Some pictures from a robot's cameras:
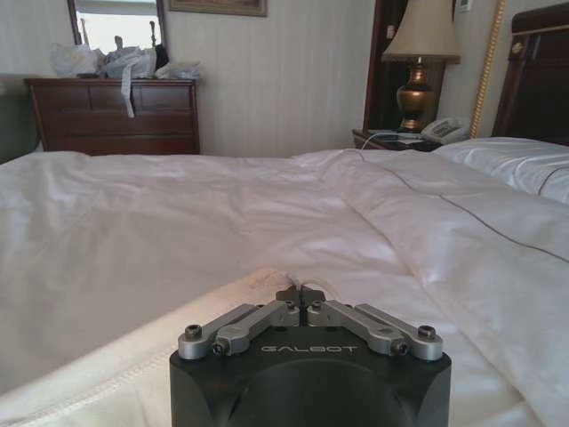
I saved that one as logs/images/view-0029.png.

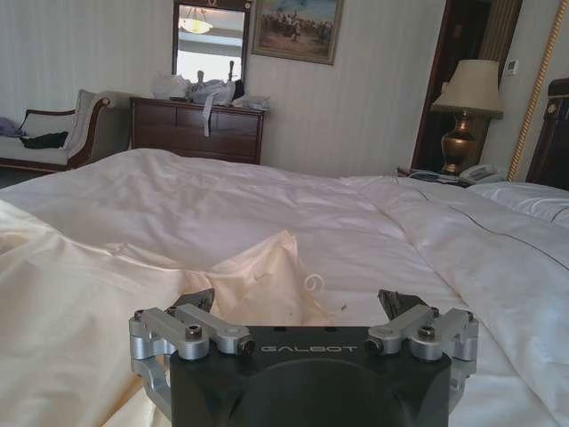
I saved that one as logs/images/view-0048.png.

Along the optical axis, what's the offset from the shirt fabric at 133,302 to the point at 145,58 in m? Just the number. 2.93
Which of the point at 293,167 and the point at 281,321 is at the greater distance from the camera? point at 293,167
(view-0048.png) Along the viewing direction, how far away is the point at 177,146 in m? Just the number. 3.12
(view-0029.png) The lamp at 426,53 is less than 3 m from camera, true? Yes.
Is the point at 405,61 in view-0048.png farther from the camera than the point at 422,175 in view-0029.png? Yes.
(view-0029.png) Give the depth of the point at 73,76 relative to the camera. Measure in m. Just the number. 2.56
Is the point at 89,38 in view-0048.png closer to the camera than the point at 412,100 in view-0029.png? No.
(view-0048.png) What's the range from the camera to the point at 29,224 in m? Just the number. 0.55
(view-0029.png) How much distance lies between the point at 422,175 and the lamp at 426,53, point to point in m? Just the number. 1.22
